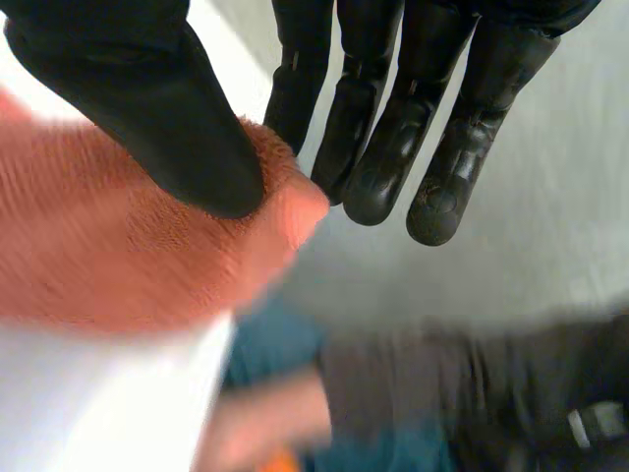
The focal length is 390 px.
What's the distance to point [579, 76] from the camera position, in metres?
0.576
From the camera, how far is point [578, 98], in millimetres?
595
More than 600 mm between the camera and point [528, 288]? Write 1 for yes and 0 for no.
1
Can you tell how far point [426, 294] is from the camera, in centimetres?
88.7
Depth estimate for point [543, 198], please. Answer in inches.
27.8
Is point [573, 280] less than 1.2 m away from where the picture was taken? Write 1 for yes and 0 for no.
1
